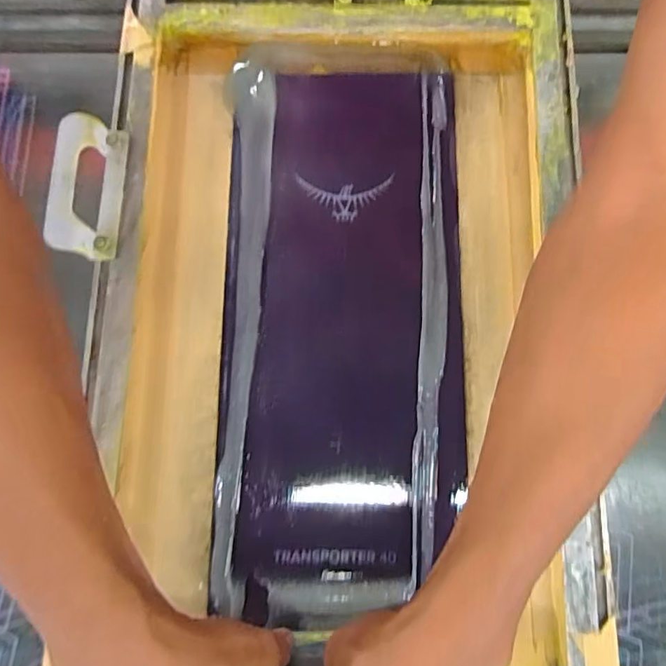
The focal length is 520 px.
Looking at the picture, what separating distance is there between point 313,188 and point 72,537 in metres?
0.34

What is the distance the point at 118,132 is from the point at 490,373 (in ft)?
1.29

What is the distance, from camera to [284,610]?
427 millimetres

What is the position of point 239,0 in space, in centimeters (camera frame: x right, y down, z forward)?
(-8.7, -32.0, 49.9)

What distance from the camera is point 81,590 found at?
0.25 meters

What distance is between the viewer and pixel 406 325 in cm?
45.6

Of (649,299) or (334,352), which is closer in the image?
(649,299)

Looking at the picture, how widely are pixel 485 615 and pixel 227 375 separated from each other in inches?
11.46

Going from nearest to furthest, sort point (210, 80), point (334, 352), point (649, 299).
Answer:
point (649, 299), point (334, 352), point (210, 80)

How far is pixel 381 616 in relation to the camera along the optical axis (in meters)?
0.28

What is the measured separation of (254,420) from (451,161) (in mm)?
298

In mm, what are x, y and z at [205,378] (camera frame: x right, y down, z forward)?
(-108, 40, 467)

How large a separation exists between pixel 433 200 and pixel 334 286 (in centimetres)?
12.3

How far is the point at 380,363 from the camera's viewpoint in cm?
45.4

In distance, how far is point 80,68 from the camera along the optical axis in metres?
0.53

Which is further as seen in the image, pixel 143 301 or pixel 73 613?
pixel 143 301

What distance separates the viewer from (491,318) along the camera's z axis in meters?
0.45

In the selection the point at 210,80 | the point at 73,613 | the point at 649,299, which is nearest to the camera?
the point at 649,299

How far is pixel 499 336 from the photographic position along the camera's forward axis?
0.45 m

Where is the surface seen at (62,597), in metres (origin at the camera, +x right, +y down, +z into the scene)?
(-0.116, 0.116, 0.244)

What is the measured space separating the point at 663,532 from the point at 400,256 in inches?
12.60

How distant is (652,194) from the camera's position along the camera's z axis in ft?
0.67
